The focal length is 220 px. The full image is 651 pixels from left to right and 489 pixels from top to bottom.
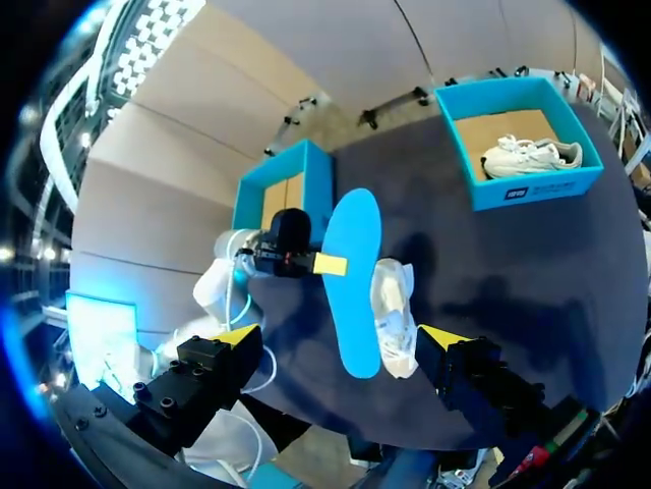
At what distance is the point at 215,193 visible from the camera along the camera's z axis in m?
1.586

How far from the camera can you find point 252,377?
2.477ft

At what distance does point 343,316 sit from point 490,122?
2.120ft

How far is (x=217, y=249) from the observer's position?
1.494 feet

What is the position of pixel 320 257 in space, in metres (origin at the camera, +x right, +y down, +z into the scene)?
(-0.024, 0.008, 0.273)

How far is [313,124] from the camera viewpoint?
80.56 inches

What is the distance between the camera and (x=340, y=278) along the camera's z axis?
0.273 m

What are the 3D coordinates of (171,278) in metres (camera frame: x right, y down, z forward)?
(-1.455, 0.241, 1.421)

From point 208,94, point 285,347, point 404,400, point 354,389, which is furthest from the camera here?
point 208,94

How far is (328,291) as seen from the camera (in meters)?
0.285

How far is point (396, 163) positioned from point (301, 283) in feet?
1.569

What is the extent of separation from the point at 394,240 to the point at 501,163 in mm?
343

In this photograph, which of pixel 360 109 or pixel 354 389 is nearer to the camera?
pixel 354 389

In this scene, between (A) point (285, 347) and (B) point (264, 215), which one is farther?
(B) point (264, 215)

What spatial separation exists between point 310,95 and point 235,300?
2656mm

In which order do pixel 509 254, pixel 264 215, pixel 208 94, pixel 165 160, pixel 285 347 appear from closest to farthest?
pixel 509 254 → pixel 285 347 → pixel 264 215 → pixel 165 160 → pixel 208 94

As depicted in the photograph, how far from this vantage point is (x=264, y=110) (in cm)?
196.6

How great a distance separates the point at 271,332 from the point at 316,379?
0.827 ft

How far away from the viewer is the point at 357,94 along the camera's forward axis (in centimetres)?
133.9

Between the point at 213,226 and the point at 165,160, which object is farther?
the point at 213,226

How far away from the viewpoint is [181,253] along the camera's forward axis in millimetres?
1469

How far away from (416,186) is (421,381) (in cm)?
50.6

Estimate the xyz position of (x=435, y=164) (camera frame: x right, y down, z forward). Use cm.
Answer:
(26.3, -23.6, 51.3)
